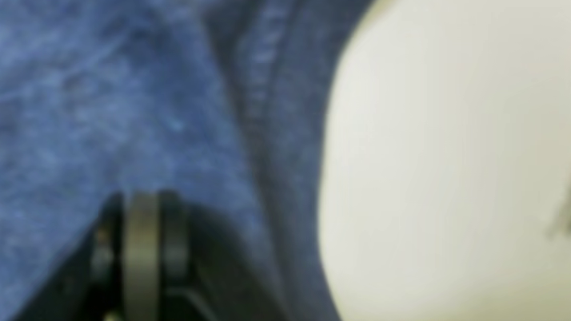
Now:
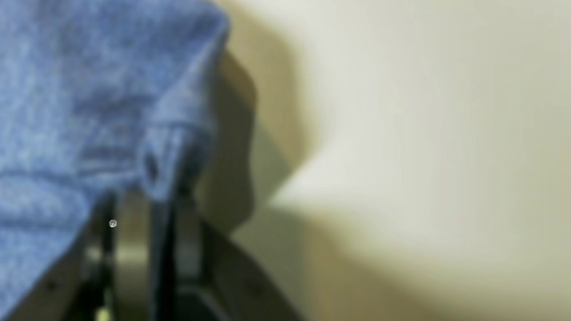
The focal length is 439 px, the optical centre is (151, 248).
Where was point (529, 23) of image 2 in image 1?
out of view
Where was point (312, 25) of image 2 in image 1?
out of view
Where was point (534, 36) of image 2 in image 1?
out of view
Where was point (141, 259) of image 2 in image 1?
moved
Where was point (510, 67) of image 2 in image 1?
out of view
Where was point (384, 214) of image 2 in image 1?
out of view
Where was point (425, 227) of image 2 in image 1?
out of view
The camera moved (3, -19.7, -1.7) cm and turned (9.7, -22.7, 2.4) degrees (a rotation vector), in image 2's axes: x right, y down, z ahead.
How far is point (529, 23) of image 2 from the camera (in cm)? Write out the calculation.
In image 1: out of view, so can't triangulate
Depth ≈ 9.7 cm
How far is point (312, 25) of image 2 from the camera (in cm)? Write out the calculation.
In image 1: out of view, so can't triangulate
Depth ≈ 11.0 cm
